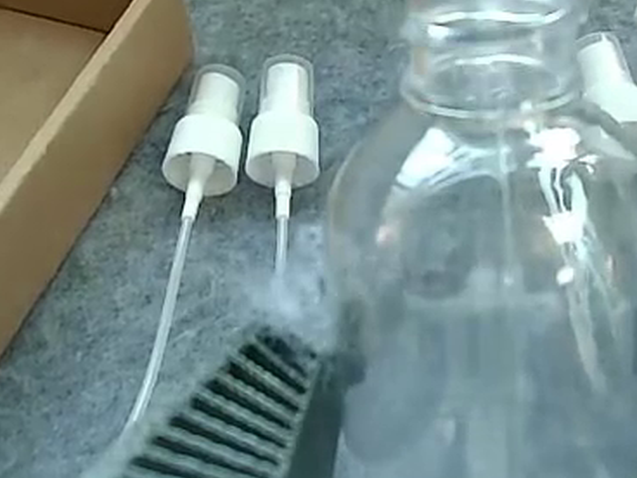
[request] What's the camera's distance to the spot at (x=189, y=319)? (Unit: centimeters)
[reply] 23.6 cm
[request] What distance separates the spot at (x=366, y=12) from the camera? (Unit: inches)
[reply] 11.4 in
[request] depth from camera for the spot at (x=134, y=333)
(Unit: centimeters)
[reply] 23.5 cm
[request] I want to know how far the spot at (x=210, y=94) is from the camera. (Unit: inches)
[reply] 10.1 in
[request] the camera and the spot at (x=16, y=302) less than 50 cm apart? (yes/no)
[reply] Yes
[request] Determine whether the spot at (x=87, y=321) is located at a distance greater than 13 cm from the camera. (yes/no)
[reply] Yes
